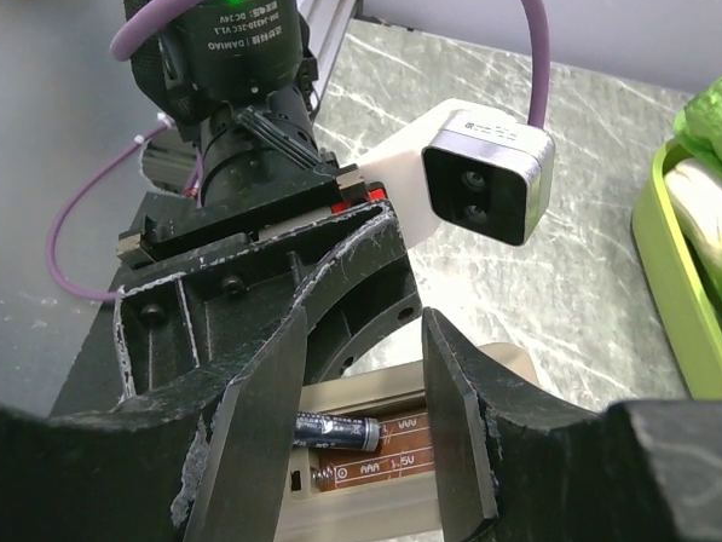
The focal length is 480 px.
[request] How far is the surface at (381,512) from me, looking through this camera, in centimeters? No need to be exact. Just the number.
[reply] 14
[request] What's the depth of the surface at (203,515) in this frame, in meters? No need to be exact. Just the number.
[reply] 0.07
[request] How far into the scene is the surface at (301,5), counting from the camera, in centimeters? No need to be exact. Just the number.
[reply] 57
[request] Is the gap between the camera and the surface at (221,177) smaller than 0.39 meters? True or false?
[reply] True
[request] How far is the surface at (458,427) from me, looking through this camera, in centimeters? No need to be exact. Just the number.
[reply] 8
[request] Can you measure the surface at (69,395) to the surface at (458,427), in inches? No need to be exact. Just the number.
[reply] 15
